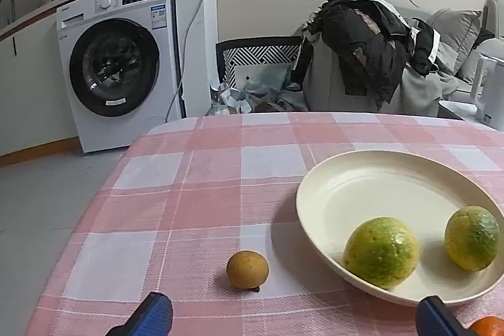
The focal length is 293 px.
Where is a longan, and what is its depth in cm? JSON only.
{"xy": [248, 271], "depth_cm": 18.4}
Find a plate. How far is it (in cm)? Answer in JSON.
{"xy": [348, 178], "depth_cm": 29.0}
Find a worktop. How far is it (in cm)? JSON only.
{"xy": [215, 178], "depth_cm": 30.4}
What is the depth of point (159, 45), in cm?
102.6
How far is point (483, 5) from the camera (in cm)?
139.4
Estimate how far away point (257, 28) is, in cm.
151.7
